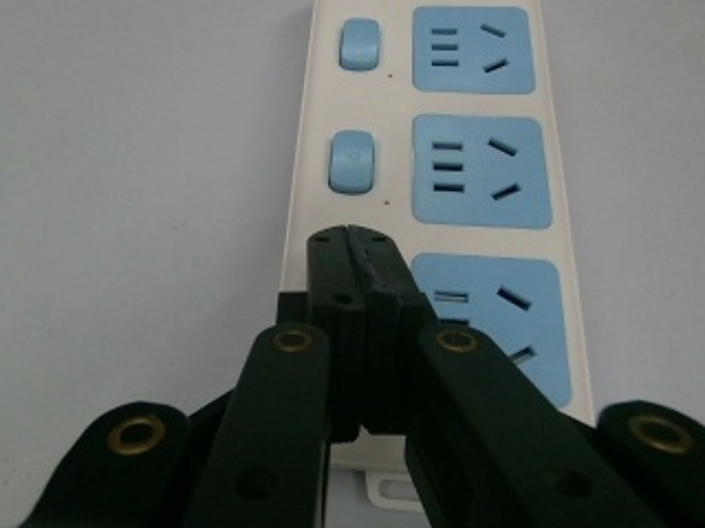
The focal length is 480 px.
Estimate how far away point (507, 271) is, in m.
0.112
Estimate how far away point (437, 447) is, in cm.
7.0
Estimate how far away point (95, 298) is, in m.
0.147
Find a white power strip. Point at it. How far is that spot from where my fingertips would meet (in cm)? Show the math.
Where the fingertips would meet: pixel (355, 272), depth ≈ 11.2 cm
White power strip: pixel (316, 188), depth ≈ 12.5 cm
Forward = object depth - fingertip depth = 12.5 - 11.2 = 1.3 cm
Right of the fingertips ≈ -0.9 cm
Down from the fingertips ≈ -2.2 cm
Straight-line distance = √(forward² + right² + down²) = √(1.3² + (-0.9)² + (-2.2)²) = 2.7 cm
